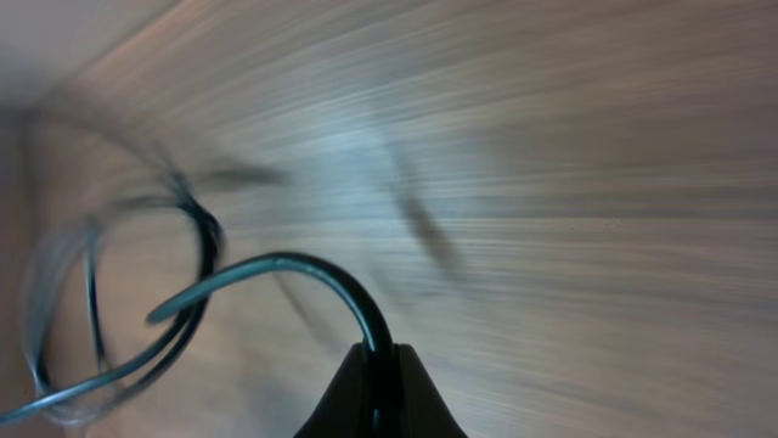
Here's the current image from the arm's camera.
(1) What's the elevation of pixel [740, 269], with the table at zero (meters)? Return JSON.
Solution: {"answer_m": 0.000}
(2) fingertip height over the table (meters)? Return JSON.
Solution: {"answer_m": 0.149}
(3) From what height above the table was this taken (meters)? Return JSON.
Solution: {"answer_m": 0.223}
